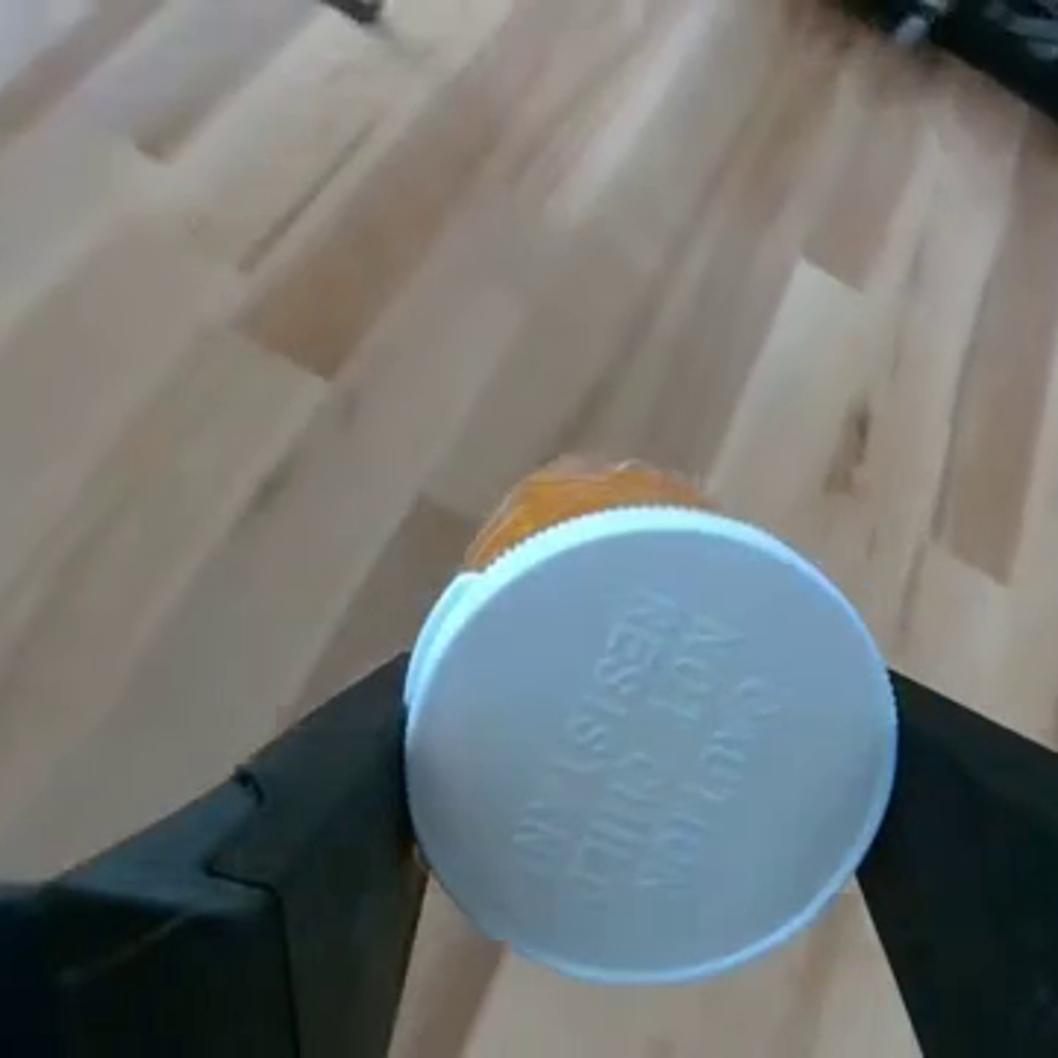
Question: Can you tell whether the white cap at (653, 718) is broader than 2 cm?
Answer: Yep

